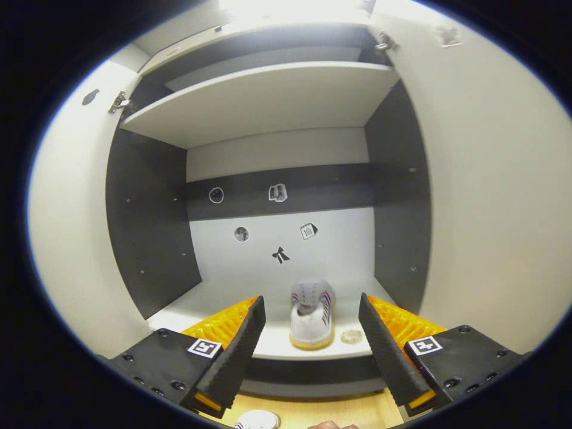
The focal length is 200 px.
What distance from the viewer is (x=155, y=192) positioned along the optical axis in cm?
35.8

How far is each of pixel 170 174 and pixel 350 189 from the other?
1.472ft

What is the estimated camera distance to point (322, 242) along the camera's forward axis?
17.53 inches

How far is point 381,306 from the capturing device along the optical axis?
0.339 feet

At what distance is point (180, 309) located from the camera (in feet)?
1.043

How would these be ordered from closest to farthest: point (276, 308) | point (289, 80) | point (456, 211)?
1. point (456, 211)
2. point (289, 80)
3. point (276, 308)

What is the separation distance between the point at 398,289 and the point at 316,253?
0.219 metres

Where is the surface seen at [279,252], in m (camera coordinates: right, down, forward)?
(-0.017, 0.105, 0.460)

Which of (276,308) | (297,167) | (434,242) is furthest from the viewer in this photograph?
(297,167)

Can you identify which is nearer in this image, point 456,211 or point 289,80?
point 456,211

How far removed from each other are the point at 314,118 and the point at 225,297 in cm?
50.1

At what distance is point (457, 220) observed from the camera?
0.456ft

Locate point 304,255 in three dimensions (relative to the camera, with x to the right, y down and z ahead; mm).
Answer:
(44, 113, 452)

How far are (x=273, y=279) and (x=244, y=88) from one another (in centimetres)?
47.2

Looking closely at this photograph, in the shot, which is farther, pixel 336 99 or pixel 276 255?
pixel 276 255

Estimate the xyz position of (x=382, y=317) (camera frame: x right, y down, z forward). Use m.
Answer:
(0.057, 0.073, 0.092)

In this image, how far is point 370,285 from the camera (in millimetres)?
395

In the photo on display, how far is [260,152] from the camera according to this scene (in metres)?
0.454

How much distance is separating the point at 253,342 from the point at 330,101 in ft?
1.296

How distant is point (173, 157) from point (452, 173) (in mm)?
561

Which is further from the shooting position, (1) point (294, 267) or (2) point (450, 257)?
(1) point (294, 267)

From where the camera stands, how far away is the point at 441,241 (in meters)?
0.167

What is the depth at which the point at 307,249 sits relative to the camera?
451 mm
